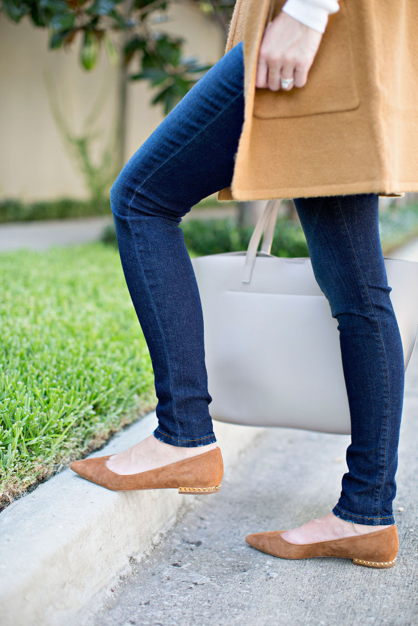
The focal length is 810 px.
Are the camera and the brown suede flat shoe at [160, 477] separated by more than 0.7 m? (Y/N)
Y
Are the camera and the dark blue skinny jeans separated by more than 2 m? (Y/N)
N
Are the camera and the surface at [358, 509] separated by more than 3.1 m? (Y/N)
N
